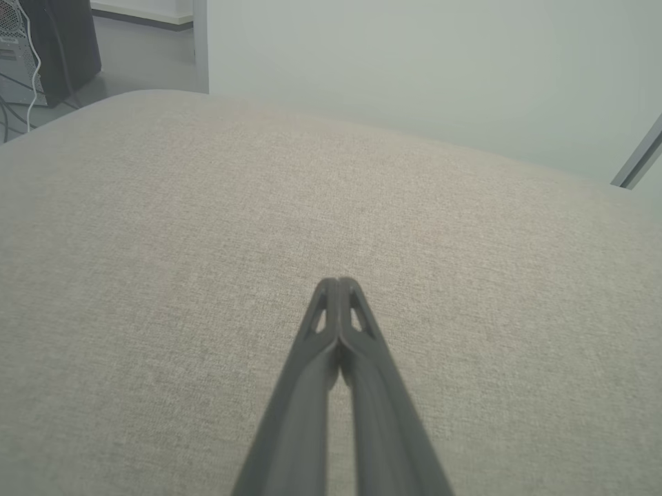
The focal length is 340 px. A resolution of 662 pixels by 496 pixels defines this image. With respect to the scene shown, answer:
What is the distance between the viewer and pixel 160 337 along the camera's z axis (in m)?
0.181

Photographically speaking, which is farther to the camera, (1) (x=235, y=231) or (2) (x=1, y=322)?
(1) (x=235, y=231)

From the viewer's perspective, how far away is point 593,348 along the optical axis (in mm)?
214

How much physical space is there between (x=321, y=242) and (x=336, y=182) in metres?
0.085

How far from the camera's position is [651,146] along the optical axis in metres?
0.680

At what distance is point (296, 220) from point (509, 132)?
2.104 feet

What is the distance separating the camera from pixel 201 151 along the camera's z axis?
316 millimetres

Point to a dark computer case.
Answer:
(71, 46)

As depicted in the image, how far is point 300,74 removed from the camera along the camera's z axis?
0.676 meters

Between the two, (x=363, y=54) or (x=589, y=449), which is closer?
(x=589, y=449)

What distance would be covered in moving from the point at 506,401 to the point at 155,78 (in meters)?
2.058

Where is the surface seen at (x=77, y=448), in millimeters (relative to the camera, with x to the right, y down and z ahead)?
(-110, 87, 146)

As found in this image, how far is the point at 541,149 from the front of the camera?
714mm

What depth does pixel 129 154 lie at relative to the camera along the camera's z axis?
29.8 cm

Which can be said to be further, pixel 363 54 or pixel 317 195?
pixel 363 54

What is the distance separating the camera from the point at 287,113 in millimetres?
438

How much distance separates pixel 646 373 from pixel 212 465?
0.869ft

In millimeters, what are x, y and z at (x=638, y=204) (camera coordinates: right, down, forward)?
(369, -52, 385)
